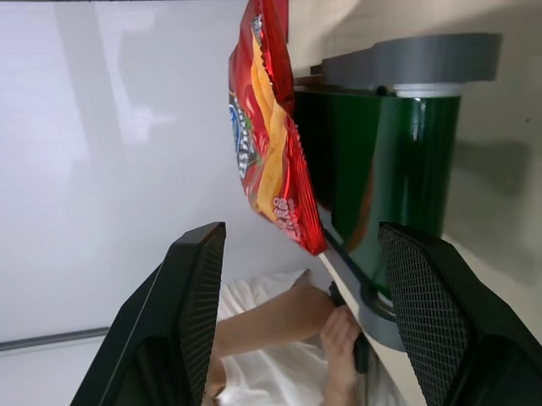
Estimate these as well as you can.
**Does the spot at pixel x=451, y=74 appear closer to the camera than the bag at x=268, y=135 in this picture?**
yes

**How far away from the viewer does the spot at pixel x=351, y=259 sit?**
14.9 centimeters

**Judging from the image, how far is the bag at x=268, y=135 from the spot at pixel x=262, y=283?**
72.7 centimeters

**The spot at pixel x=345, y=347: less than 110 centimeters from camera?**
yes

